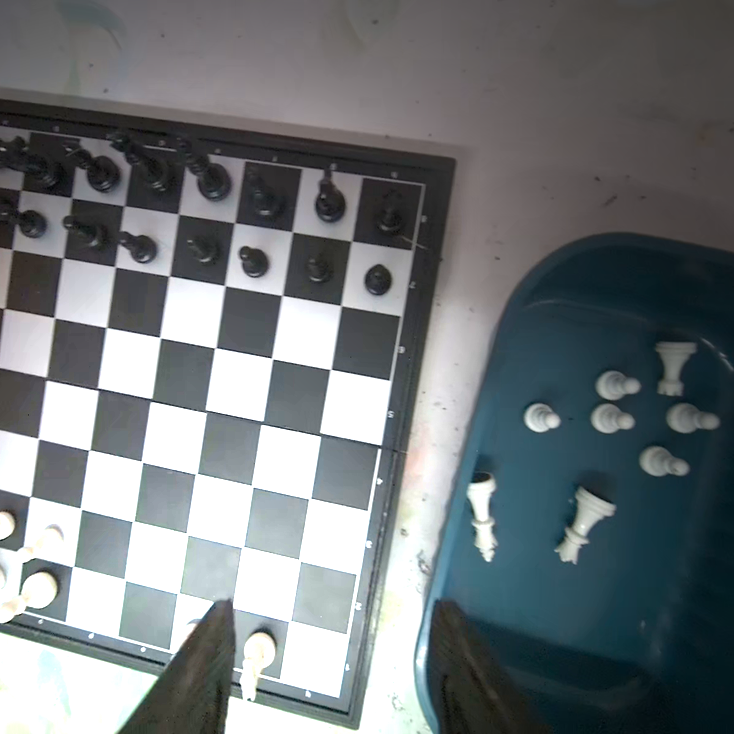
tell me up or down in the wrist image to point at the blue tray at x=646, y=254 up
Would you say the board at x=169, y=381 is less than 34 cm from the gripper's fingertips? yes
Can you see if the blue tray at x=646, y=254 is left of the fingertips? no
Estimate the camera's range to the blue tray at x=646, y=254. 19 cm
